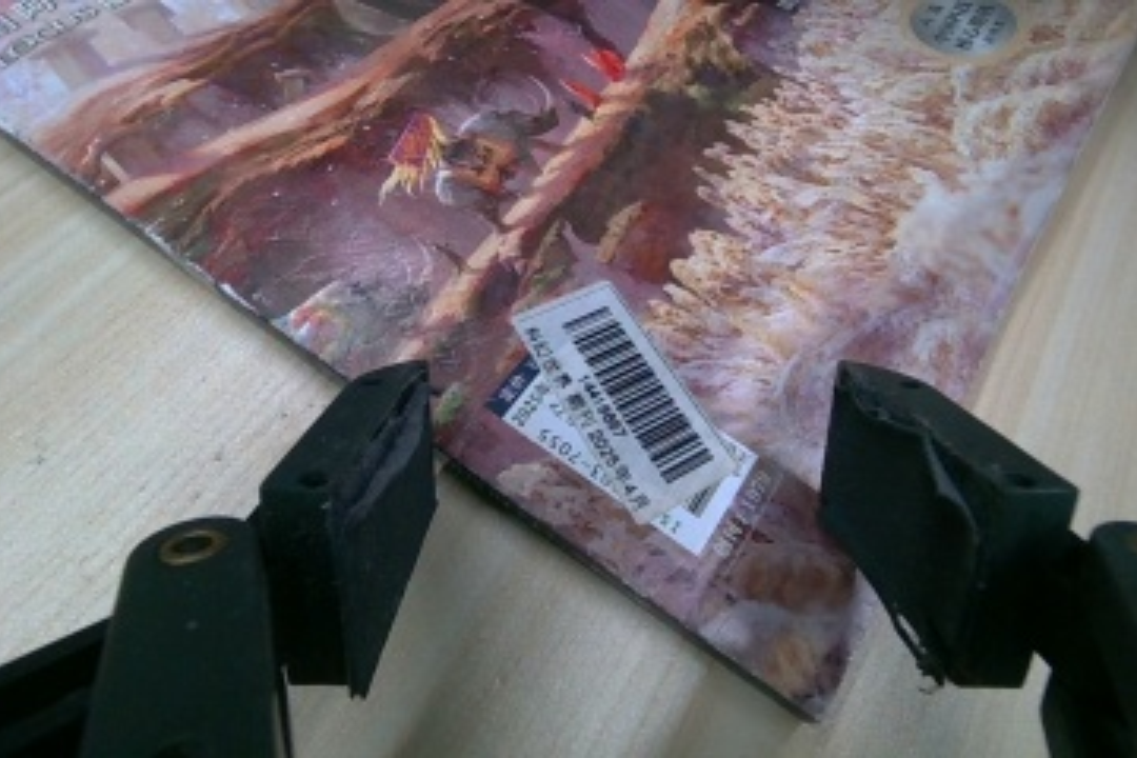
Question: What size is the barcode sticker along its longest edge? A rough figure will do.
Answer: It's about 40 millimeters long.

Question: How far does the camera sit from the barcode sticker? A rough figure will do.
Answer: The depth is 111 millimeters.

